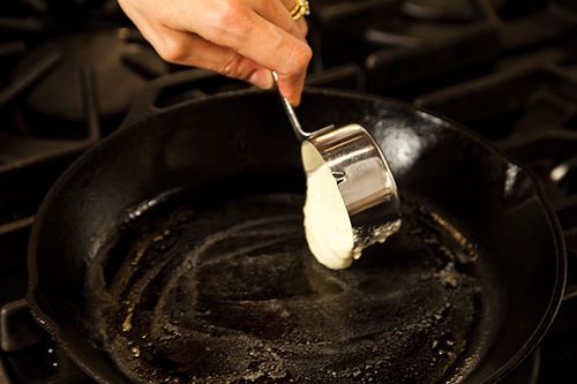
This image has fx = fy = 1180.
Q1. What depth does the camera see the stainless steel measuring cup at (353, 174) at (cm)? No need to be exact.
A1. 61 cm

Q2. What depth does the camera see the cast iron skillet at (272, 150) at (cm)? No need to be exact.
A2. 71 cm

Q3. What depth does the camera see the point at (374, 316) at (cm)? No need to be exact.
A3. 62 cm

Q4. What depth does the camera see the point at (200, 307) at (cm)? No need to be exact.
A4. 62 cm

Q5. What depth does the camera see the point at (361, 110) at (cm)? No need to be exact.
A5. 69 cm

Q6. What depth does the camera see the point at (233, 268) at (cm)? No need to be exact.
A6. 65 cm

